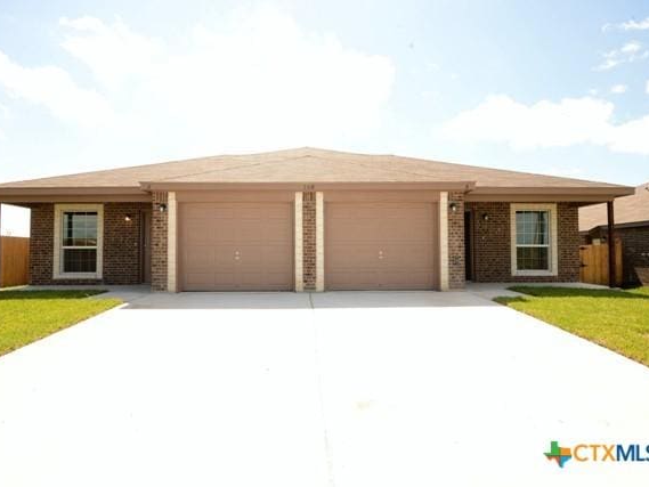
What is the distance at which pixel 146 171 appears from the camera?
43.8 ft

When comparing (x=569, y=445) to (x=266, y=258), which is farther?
(x=266, y=258)

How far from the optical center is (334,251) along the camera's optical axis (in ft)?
34.8

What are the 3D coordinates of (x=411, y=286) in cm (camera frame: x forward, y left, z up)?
(1068, -242, -121)

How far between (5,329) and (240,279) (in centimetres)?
530

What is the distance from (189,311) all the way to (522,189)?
990 centimetres

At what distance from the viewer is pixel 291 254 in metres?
10.5

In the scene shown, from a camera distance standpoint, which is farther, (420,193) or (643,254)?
(643,254)

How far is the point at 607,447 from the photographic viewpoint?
2.82 meters

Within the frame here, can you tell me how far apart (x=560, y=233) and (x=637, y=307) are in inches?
197

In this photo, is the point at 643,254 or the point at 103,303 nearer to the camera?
the point at 103,303

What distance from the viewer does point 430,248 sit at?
10.8 m

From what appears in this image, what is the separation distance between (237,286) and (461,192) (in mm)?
6767

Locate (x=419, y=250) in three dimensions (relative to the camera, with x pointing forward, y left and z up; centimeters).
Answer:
(1077, -267, -19)

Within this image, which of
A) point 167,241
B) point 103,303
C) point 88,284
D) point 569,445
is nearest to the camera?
point 569,445

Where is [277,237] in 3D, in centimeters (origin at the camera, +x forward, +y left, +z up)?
(1056, 131, 16)

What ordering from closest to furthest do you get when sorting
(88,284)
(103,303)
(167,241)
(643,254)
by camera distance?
(103,303)
(167,241)
(88,284)
(643,254)

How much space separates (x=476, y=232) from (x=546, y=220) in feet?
8.03

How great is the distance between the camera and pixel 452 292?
10273 mm

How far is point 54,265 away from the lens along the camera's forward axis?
12079mm

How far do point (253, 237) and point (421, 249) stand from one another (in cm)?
473

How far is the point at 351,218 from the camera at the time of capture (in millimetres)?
10672

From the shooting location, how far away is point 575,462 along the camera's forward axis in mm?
2650
